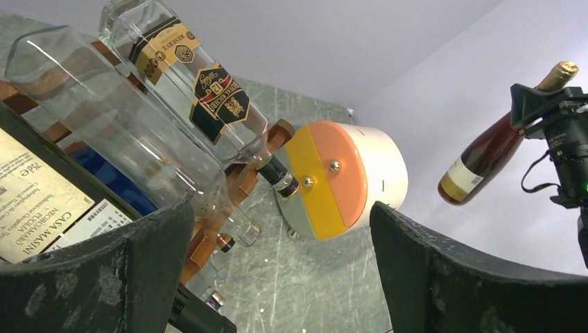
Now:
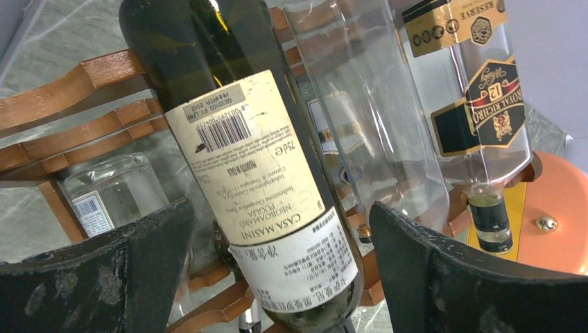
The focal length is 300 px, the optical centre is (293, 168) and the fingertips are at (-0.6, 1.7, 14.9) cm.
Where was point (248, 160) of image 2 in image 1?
out of view
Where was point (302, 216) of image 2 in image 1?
[72, 213]
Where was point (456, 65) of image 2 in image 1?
[180, 79]
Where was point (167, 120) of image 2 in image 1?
out of view
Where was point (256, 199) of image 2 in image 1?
[20, 215]
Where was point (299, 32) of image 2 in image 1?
[38, 95]
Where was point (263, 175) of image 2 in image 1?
[18, 194]
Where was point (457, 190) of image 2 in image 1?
[242, 164]
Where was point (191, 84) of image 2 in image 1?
out of view
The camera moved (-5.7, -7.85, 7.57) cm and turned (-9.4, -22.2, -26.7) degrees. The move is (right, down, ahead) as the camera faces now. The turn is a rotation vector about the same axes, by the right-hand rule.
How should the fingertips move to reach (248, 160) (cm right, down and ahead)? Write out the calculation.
Match in image 1: out of view, so can't triangulate
Estimated depth ≈ 14.2 cm
Right of the camera = (x - centre x) × depth / focal length = (248 - 293) × 14.2 / 300 = -2.1 cm
Down from the camera = (y - centre y) × depth / focal length = (160 - 168) × 14.2 / 300 = -0.4 cm
Offset = (right, down, depth) - fingertips = (-2.1, -0.4, 14.2) - (-0.6, 1.7, 14.9) = (-1.5, -2.1, -0.7) cm
Would the fingertips close on that exact spot? no
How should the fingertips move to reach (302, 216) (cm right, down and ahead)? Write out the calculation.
Match in image 1: (72, 213)
Lens distortion: small
Without the rotation = (72, 213) rotated by (9.4, 22.2, 26.7) degrees = (226, 98)
Disparity in y = 98 - 216 = -118 px
Pixels from centre = 98 - 168 = -70 px
Depth = (focal length × move down - pixels from centre × move ahead) / disparity = (300 × (-7.85) - (-70) × 7.57) / (-118) = (-2355 - (-529.9)) / (-118) = -1825.1 / (-118) = 15.5 cm
Right of the camera = (x - centre x) × depth / focal length = (302 - 293) × 15.5 / 300 = 0.5 cm
Down from the camera = (y - centre y) × depth / focal length = (216 - 168) × 15.5 / 300 = 2.5 cm
Offset = (right, down, depth) - fingertips = (0.5, 2.5, 15.5) - (-0.6, 1.7, 14.9) = (1.1, 0.8, 0.6) cm
Would the fingertips close on that exact spot? yes
